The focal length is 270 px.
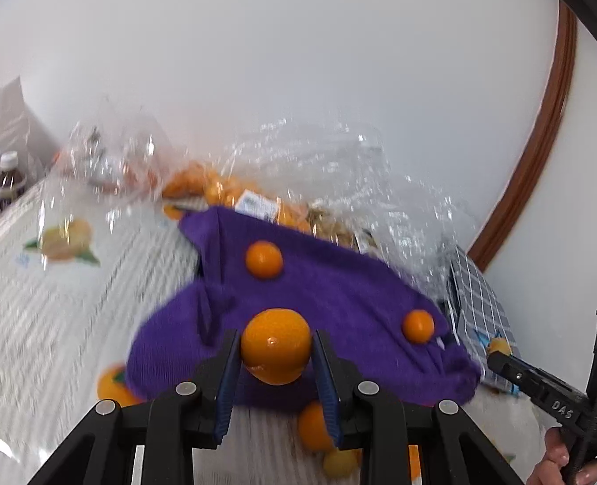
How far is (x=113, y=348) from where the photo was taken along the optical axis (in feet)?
0.479

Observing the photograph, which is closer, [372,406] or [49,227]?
[372,406]

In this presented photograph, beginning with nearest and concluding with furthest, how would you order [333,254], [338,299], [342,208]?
[338,299] < [333,254] < [342,208]

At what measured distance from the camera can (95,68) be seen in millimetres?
302

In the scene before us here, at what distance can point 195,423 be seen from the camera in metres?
0.062

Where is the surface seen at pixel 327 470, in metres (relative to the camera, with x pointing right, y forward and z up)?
(0.023, 0.134, -0.150)

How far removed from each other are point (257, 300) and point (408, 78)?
19.40 inches

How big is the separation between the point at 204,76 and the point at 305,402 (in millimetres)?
469

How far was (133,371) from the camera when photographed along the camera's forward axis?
0.132 meters

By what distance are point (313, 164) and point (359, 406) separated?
411mm

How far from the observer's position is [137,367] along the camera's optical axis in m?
0.134

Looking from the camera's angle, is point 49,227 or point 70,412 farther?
point 49,227

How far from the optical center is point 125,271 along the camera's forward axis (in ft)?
0.687

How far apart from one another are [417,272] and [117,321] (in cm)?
41.5

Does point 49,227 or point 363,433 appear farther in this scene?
point 49,227

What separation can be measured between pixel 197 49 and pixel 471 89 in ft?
1.865

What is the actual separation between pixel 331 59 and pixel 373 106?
0.389 ft

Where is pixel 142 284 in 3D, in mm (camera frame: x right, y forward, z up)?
(-136, 208, -35)

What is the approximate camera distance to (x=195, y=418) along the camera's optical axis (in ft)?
0.212

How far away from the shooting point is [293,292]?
29.3 centimetres

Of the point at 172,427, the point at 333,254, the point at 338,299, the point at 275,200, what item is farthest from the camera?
the point at 275,200

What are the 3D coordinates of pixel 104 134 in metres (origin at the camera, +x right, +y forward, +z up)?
(-0.231, 0.251, 0.140)

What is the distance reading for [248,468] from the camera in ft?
0.404
